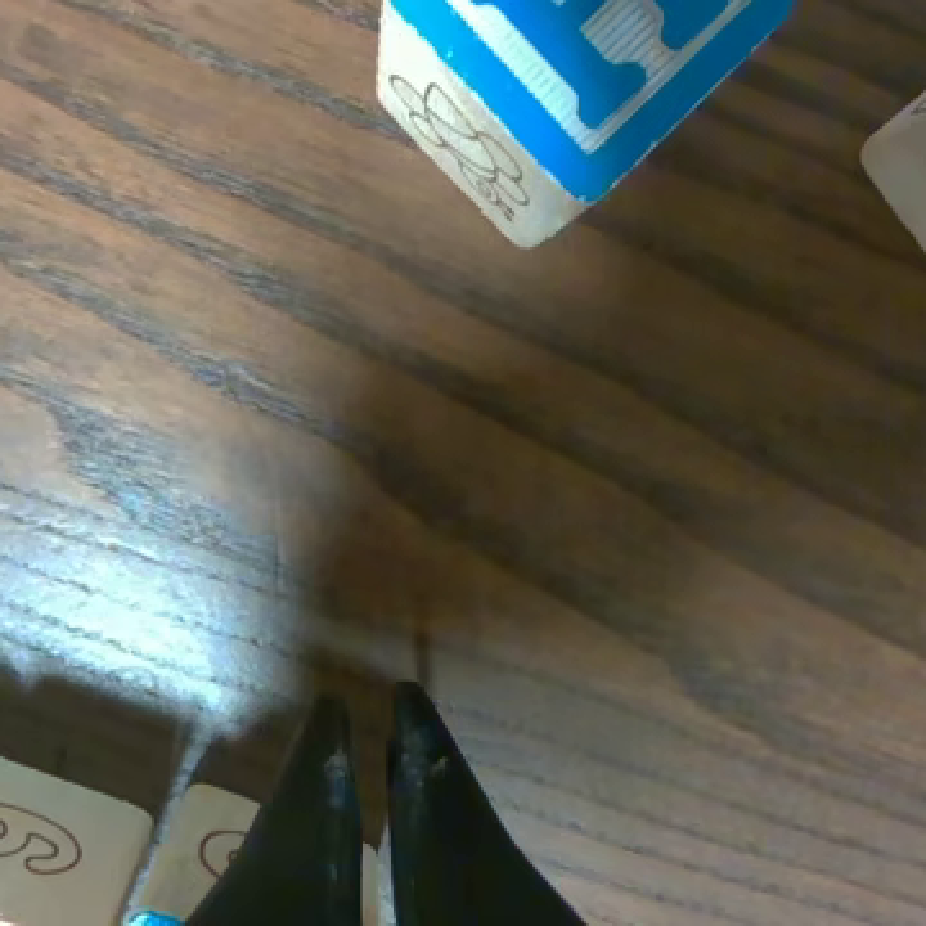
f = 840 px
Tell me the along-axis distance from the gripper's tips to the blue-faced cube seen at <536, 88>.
roughly 1.9 centimeters

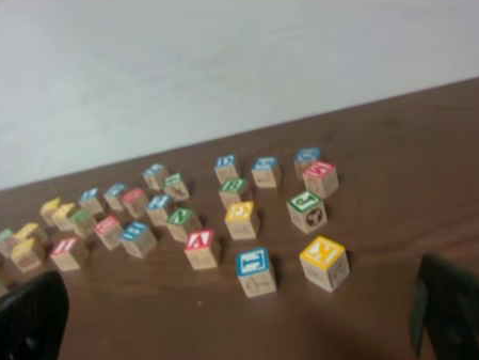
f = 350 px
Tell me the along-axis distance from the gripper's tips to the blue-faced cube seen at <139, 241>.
roughly 27.4 centimeters

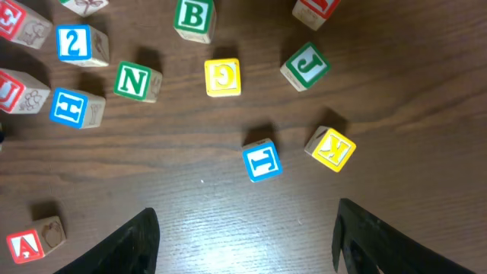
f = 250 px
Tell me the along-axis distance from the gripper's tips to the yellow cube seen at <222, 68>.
roughly 14.6 centimeters

